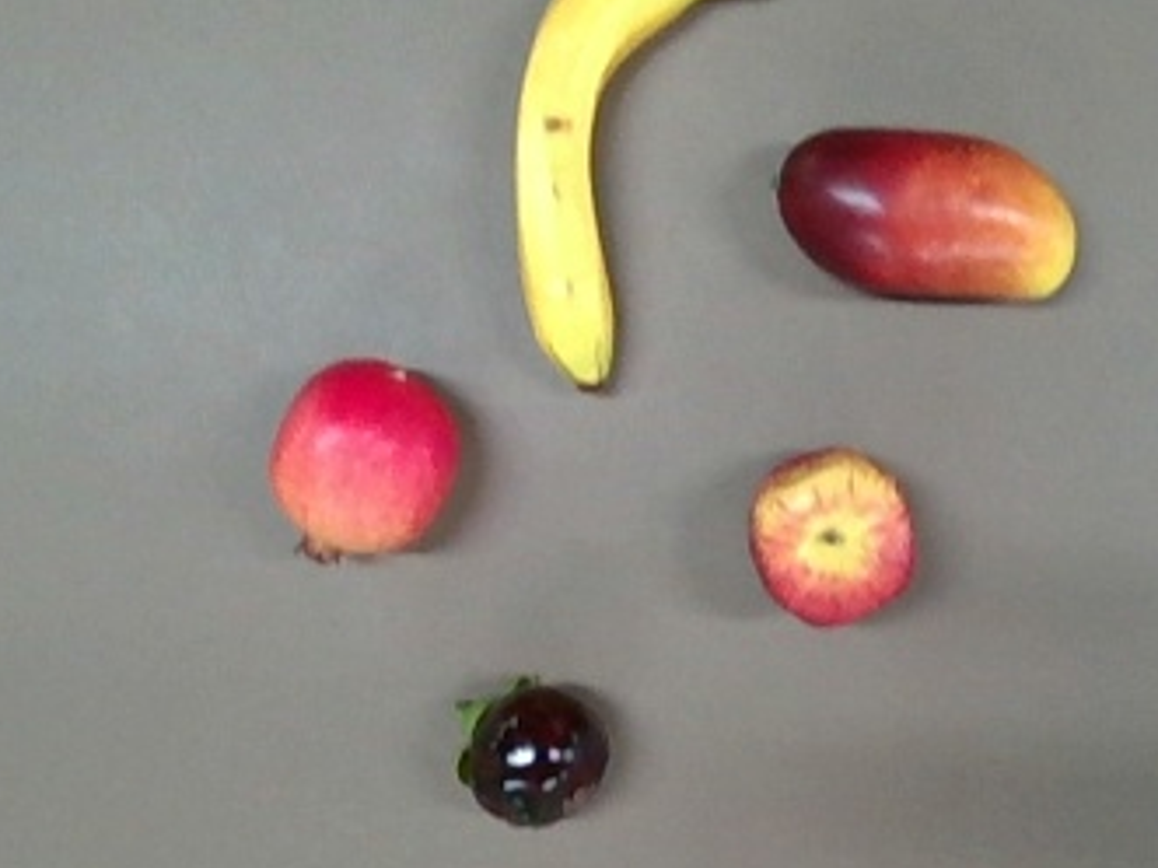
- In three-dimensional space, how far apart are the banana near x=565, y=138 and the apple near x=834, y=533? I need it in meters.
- 0.192 meters.
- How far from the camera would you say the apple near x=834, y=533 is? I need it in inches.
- 21.0 inches.
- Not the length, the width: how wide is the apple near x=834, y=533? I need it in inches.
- 2.6 inches.
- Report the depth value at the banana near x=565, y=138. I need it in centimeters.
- 54.4 centimeters.
